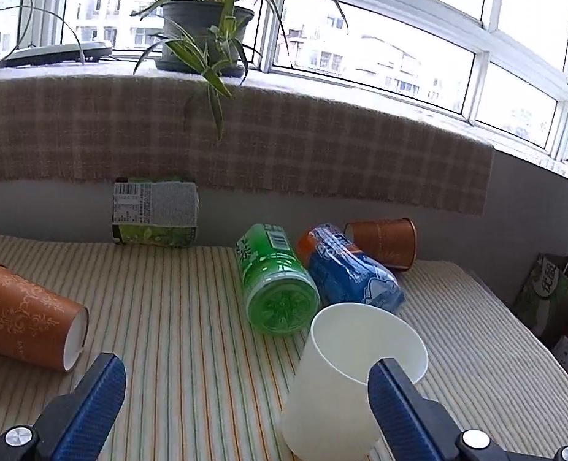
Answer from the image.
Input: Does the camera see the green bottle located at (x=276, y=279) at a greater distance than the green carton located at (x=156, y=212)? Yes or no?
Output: no
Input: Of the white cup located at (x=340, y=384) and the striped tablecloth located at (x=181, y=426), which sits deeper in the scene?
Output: the striped tablecloth
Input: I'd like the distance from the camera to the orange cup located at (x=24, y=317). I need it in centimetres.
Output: 21.1 centimetres
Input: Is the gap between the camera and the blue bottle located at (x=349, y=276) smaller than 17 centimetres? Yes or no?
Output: no
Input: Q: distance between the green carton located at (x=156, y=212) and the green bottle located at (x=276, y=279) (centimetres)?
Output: 17.1 centimetres
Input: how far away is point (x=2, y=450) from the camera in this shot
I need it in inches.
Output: 2.1 inches
